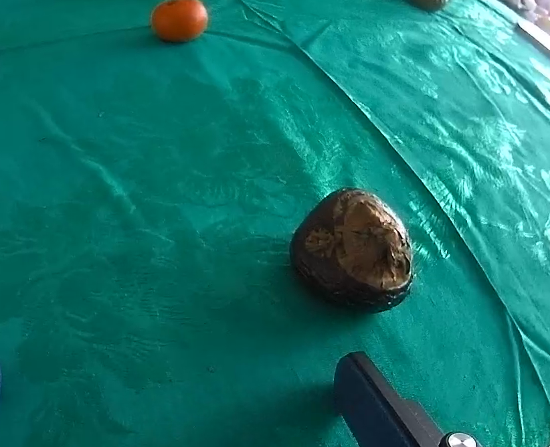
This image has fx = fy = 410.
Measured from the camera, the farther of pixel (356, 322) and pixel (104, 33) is pixel (104, 33).
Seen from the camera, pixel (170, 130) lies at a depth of 176 mm.
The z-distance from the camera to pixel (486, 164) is 218 mm.
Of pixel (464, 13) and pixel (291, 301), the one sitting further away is pixel (464, 13).
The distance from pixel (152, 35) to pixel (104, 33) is 33 mm.
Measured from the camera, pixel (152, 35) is 235 mm away.
